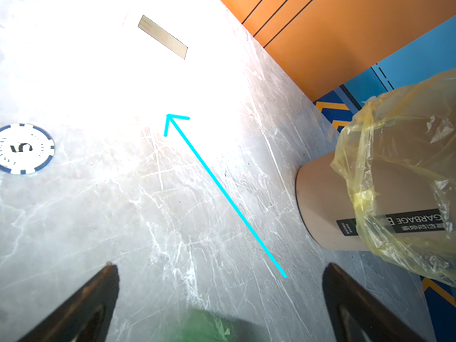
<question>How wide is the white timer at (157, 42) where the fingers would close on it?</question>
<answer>roughly 58mm</answer>
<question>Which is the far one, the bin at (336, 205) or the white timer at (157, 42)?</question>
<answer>The bin.</answer>
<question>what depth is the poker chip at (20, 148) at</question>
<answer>I'd say 170mm.</answer>
